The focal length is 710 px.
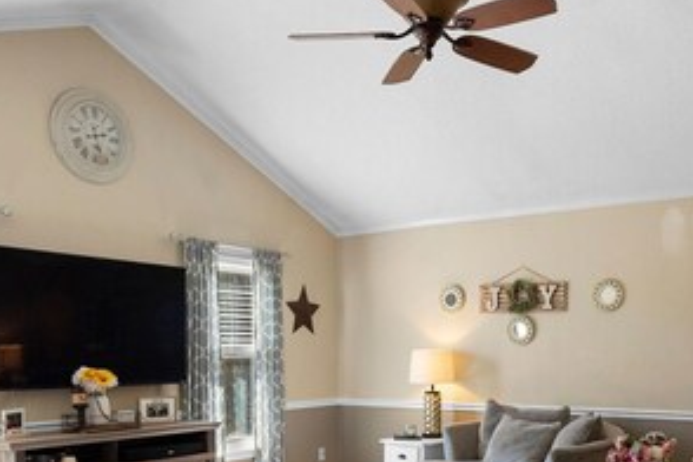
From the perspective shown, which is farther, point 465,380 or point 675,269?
point 465,380

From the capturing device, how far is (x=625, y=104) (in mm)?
4647

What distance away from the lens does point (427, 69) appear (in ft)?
16.1

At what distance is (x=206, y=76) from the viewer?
18.8ft

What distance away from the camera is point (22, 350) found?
4.68 meters

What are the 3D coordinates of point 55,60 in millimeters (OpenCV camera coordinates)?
(-1902, -1102, 5249)

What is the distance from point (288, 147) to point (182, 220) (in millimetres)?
1071

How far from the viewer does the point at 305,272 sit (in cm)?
687

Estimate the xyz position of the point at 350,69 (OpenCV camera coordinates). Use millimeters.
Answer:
(54, -1082, 5101)

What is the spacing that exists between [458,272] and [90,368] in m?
3.12

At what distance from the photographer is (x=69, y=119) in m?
5.27

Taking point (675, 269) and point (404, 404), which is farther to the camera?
point (404, 404)

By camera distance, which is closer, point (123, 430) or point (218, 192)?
point (123, 430)

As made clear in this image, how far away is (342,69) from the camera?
5.12 meters

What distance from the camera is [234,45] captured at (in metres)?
5.27

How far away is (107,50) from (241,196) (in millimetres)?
1487

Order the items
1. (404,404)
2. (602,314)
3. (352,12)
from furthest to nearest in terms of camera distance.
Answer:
1. (404,404)
2. (602,314)
3. (352,12)

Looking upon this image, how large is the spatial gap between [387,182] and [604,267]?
198 cm

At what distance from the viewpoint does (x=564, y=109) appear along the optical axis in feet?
15.9

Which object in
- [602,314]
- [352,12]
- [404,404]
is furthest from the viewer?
[404,404]

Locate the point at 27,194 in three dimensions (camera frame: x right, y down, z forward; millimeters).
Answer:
(-2024, -201, 4975)

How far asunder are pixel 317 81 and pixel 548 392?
3.04 m

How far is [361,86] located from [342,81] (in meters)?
0.14
